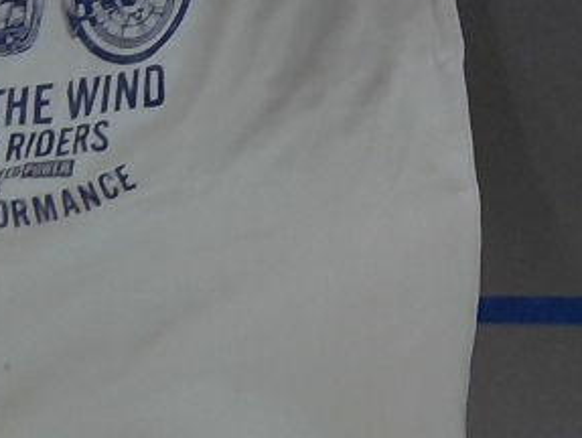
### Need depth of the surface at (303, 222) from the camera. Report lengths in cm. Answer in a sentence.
The distance from the camera to the surface at (303, 222) is 31.1 centimetres.

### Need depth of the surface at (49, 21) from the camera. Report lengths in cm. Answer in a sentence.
The distance from the camera to the surface at (49, 21) is 36.9 centimetres.

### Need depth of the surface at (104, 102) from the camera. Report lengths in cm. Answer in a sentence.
The distance from the camera to the surface at (104, 102) is 35.5 centimetres.

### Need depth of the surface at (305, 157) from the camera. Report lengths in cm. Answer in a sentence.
The distance from the camera to the surface at (305, 157) is 32.6 centimetres.

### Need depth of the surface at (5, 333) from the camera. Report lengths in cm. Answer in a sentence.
The distance from the camera to the surface at (5, 333) is 32.8 centimetres.

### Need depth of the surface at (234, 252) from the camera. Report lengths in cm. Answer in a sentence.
The distance from the camera to the surface at (234, 252) is 31.3 centimetres.

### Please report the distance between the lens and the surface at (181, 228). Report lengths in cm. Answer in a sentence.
The distance from the camera to the surface at (181, 228) is 32.6 centimetres.

